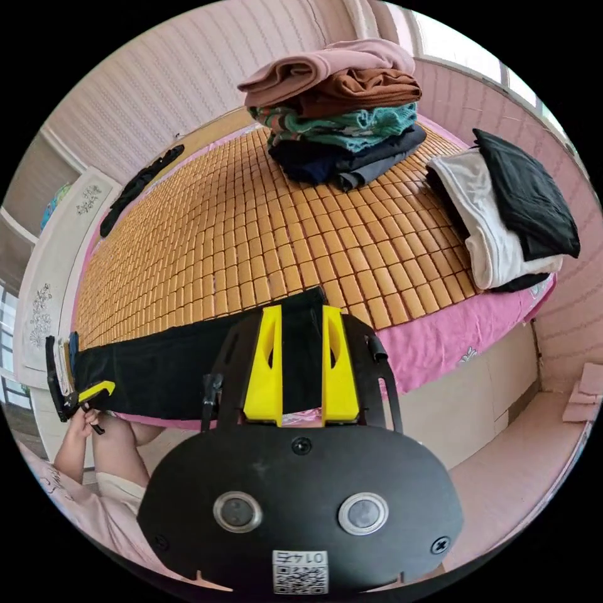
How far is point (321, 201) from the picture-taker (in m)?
0.333

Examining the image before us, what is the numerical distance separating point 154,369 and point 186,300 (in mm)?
184

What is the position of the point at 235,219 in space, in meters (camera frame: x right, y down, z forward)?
(-0.156, -0.207, 0.370)

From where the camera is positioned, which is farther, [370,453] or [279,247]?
[279,247]

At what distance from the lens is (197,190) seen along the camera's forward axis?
47.3cm

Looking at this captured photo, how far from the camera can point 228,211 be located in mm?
389

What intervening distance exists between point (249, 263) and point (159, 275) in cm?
30.2

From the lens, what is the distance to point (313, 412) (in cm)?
25.6

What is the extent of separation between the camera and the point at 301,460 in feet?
0.130

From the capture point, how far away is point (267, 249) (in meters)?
0.322

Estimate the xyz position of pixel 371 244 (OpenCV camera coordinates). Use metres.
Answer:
(0.123, -0.111, 0.286)

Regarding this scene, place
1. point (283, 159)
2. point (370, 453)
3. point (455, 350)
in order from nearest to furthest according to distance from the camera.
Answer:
point (370, 453) → point (455, 350) → point (283, 159)

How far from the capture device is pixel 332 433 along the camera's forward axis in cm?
4.6

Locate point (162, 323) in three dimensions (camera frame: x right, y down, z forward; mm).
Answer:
(-327, 37, 337)

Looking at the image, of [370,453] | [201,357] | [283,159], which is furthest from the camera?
[283,159]

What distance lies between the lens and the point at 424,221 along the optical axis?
272mm

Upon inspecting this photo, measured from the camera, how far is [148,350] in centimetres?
32.2

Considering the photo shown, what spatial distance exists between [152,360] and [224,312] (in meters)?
0.237

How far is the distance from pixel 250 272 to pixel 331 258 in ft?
0.492

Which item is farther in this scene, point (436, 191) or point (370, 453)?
point (436, 191)

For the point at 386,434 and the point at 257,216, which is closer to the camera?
the point at 386,434

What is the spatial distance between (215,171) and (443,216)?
0.722 m

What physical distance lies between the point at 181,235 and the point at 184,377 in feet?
1.274
